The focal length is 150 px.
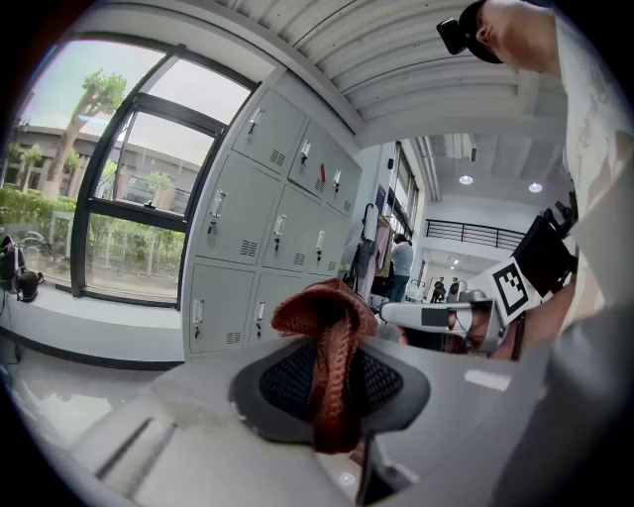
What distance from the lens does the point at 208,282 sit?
53.5 centimetres

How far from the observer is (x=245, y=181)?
558mm

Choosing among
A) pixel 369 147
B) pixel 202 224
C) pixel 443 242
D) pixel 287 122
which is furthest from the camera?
pixel 443 242

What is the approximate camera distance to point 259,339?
74.3 centimetres

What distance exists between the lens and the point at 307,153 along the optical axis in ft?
2.384

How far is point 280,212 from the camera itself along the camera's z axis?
0.704m

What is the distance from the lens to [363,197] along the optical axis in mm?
1463

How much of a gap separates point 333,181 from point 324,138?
280 millimetres

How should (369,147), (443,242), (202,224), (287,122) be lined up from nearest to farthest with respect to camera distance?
(202,224) < (287,122) < (369,147) < (443,242)

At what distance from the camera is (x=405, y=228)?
9.358ft

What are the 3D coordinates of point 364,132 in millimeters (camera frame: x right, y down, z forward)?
(433, -1232, 1195)

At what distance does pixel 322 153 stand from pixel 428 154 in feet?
8.869

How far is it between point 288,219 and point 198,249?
43.4cm

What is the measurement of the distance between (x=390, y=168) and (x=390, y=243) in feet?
3.690

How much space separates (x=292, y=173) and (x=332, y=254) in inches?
22.37

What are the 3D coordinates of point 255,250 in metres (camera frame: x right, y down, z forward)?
(-0.299, -0.030, 0.654)

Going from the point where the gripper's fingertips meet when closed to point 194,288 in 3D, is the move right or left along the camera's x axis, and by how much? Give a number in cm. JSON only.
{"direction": "left", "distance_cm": 51.9}

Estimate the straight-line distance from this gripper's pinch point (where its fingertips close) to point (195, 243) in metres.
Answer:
0.621

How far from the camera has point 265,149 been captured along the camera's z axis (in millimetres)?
578

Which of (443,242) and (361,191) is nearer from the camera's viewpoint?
(361,191)

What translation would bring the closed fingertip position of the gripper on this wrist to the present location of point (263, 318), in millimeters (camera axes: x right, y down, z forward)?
(-315, 280, 632)

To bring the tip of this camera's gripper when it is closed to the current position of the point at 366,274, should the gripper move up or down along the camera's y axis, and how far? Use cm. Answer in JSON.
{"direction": "down", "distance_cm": 12.9}

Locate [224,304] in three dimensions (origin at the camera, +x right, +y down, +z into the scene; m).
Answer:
(-0.434, 0.218, 0.594)

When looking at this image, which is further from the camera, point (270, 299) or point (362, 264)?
point (362, 264)

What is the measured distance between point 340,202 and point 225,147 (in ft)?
2.397

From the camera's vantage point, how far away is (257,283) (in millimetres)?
690

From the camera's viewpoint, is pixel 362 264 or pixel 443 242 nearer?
pixel 362 264
